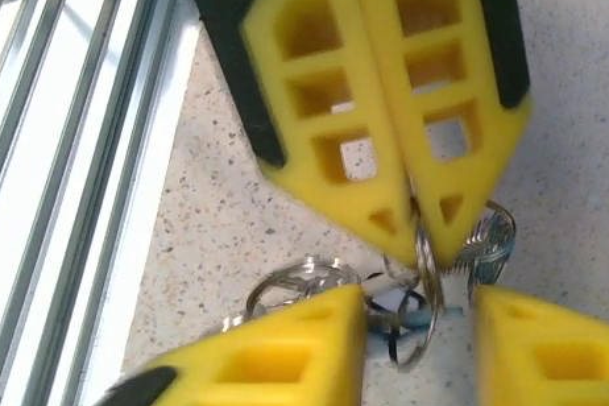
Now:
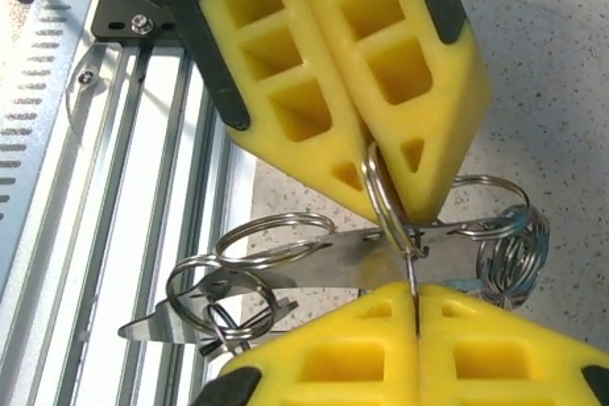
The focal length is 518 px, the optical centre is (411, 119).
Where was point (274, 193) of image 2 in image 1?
[198, 139]
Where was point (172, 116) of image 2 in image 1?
[94, 40]
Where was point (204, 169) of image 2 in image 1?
[124, 103]
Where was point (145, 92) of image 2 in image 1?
[66, 9]
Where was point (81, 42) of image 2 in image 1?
out of view
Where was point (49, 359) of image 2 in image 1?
out of view
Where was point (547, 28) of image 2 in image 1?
hidden
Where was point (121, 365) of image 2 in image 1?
[7, 297]
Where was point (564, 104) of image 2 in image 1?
hidden
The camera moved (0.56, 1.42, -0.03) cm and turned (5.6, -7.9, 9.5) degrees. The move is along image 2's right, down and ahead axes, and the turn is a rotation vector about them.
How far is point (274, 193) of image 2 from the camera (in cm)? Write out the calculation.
In image 1: (198, 139)
Lens distortion: small
Without the rotation = (198, 139) rotated by (-5.6, 7.9, -9.5) degrees = (285, 216)
Disparity in y = 216 - 193 = 23 px
Pixels from centre = 216 - 119 = 97 px
Depth = (focal length * move down - pixels from centre * move ahead) / disparity = (518 * 1.42 - 97 * (-0.03)) / 23 = (735.56 - (-2.91)) / 23 = 738.47 / 23 = 32.1 cm
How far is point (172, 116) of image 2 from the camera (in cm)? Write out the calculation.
In image 1: (94, 40)
Lens distortion: small
Without the rotation = (94, 40) rotated by (-5.6, 7.9, -9.5) degrees = (182, 138)
Disparity in y = 138 - 116 = 22 px
Pixels from centre = 138 - 119 = 19 px
Depth = (focal length * move down - pixels from centre * move ahead) / disparity = (518 * 1.42 - 19 * (-0.03)) / 22 = (735.56 - (-0.57)) / 22 = 736.13 / 22 = 33.5 cm
